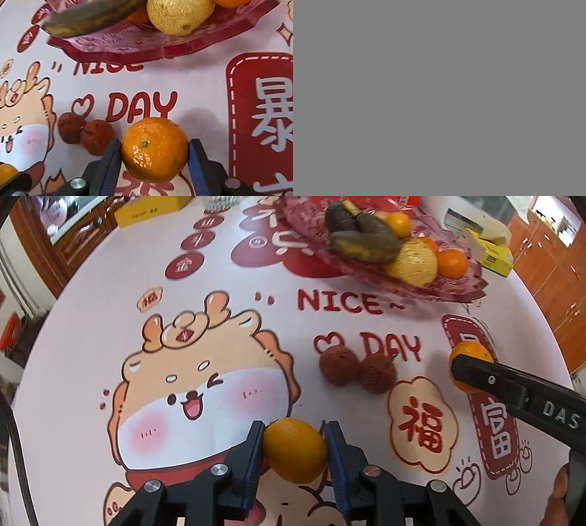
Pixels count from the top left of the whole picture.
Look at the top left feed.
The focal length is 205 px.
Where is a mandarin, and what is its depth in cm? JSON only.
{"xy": [155, 149], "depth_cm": 10.4}
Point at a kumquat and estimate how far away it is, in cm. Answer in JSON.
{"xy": [5, 173], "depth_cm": 13.9}
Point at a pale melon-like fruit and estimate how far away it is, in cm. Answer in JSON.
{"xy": [180, 3], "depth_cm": 16.5}
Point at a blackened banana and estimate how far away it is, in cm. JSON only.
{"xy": [106, 3], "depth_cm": 16.2}
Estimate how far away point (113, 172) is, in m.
0.097
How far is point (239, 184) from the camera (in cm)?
7.6
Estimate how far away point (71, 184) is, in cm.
7.6
